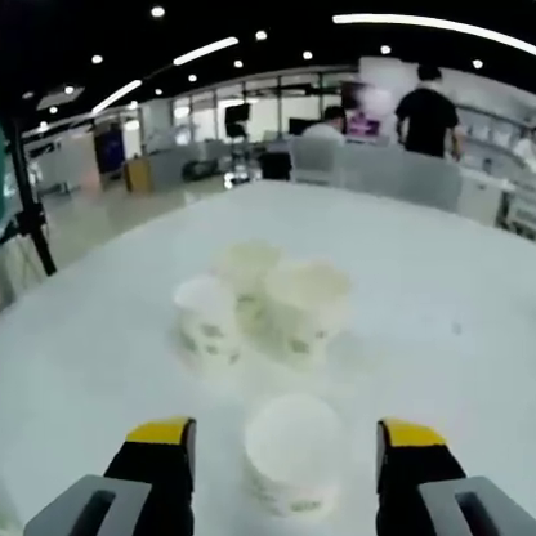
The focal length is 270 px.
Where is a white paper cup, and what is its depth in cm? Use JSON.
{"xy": [205, 300], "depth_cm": 21.5}
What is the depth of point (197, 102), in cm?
459.1
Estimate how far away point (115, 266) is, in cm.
45.2
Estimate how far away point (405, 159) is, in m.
0.76
